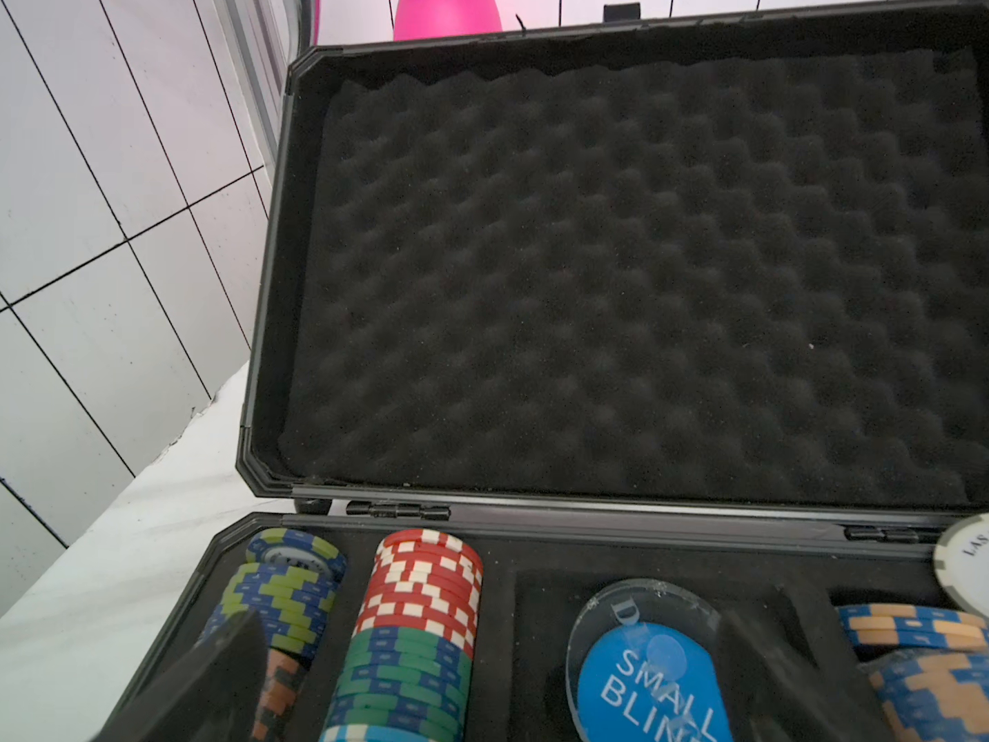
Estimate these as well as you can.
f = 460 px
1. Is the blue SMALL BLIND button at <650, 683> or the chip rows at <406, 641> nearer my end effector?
The chip rows
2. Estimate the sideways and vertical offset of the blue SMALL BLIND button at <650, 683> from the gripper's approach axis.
2.1 inches right, then 2.0 inches down
